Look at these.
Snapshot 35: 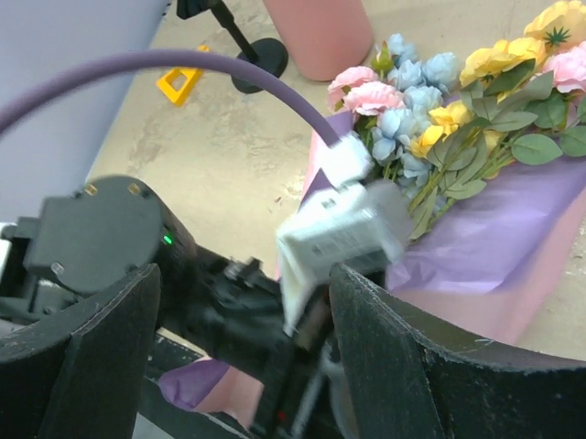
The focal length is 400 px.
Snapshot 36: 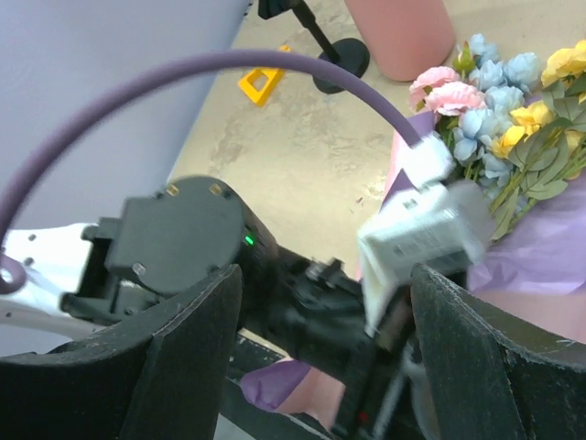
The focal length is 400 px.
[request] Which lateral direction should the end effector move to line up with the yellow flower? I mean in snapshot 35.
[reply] right
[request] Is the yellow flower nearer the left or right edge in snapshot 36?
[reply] right
